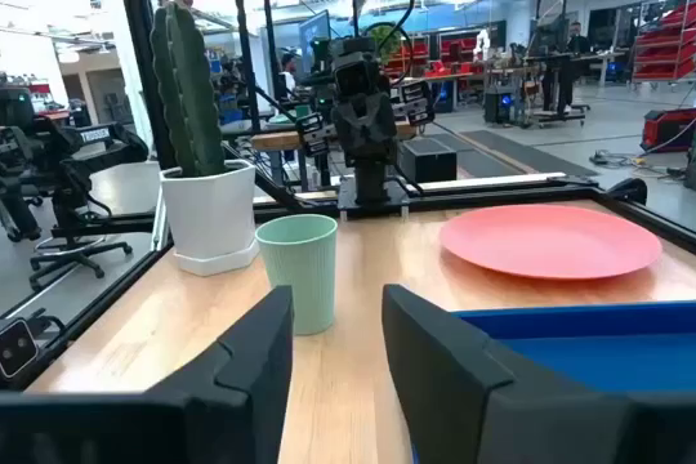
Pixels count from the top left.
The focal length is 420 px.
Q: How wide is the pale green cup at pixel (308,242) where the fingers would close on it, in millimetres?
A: 63mm
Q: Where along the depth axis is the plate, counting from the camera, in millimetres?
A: 569mm
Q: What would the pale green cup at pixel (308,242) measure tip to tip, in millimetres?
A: 121mm
